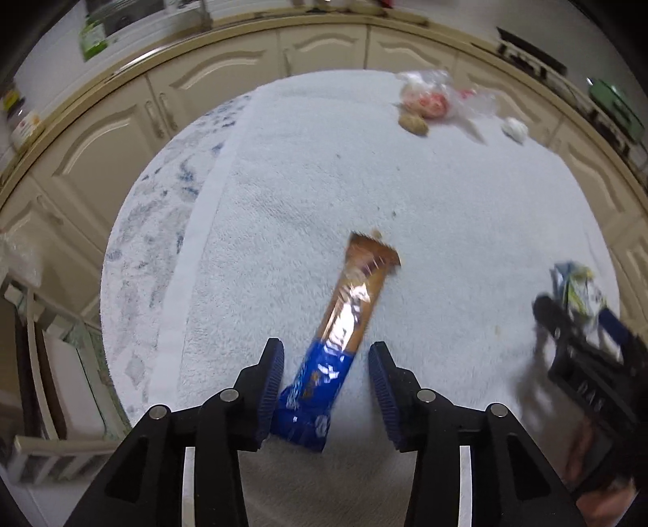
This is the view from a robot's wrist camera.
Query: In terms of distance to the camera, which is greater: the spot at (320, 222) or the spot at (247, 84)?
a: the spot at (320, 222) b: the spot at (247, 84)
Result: b
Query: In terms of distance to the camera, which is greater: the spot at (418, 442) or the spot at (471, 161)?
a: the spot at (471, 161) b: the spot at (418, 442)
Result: a
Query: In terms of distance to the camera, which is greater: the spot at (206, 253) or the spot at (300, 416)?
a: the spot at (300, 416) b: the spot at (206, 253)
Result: b
